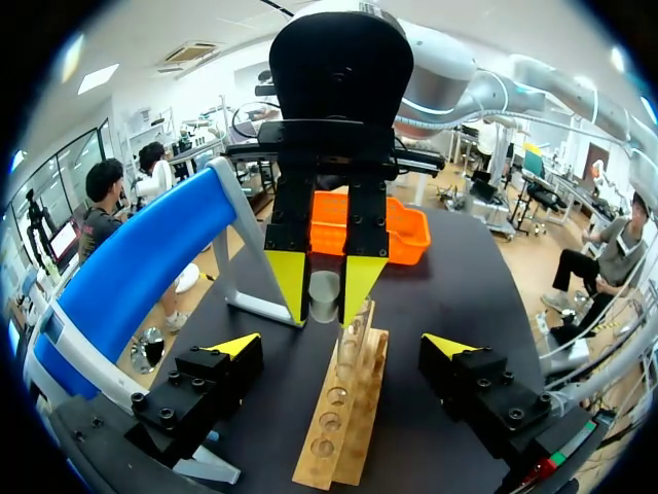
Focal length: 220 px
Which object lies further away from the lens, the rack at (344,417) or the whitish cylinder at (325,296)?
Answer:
The rack.
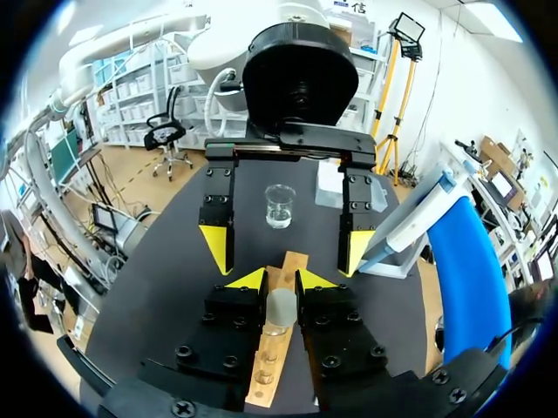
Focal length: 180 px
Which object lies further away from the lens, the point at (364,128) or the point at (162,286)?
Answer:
The point at (364,128).
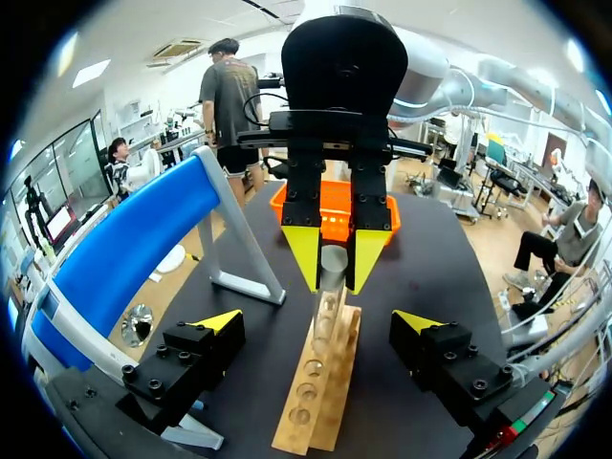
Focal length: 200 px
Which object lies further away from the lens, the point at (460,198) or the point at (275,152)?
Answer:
The point at (275,152).
